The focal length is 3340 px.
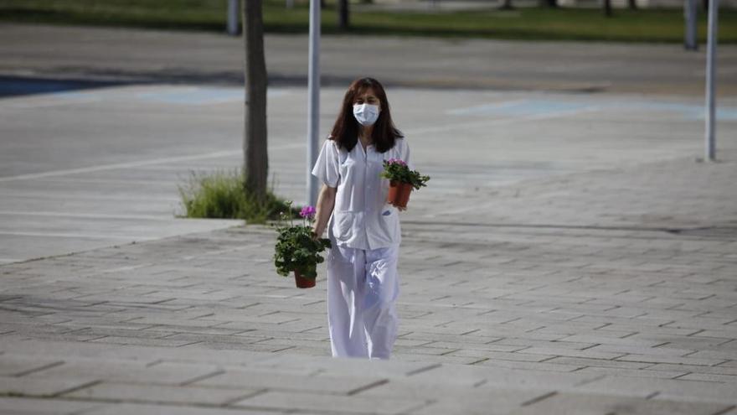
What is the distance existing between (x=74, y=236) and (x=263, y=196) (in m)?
3.80

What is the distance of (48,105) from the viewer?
58469mm

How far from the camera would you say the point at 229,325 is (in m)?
20.3

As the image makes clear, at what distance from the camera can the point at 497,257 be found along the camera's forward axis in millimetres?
26562

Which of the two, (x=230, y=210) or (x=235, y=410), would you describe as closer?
(x=235, y=410)

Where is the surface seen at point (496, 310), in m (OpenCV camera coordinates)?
(0.83, 0.67, 21.77)

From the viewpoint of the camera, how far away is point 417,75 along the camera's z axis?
77.7 m

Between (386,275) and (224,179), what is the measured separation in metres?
15.3

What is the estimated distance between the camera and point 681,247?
27703 mm

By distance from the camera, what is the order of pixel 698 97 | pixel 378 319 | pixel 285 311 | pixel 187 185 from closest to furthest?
pixel 378 319 → pixel 285 311 → pixel 187 185 → pixel 698 97

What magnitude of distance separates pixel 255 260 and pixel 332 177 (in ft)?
29.1

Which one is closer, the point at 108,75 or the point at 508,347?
the point at 508,347

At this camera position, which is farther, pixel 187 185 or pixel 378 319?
pixel 187 185

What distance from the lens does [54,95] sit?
63.0 meters

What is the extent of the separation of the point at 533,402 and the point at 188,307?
7.95 metres

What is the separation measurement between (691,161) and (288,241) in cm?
2591

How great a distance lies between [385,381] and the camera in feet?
47.9

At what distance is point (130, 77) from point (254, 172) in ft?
139

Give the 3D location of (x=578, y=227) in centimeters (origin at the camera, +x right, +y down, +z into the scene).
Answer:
(190, 18, 3016)

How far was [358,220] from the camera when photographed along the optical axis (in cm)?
1702

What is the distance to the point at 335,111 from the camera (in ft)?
189

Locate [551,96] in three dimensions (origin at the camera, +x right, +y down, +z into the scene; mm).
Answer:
(3668, -2216, 66875)

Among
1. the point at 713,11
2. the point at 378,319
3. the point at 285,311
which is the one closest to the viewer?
the point at 378,319
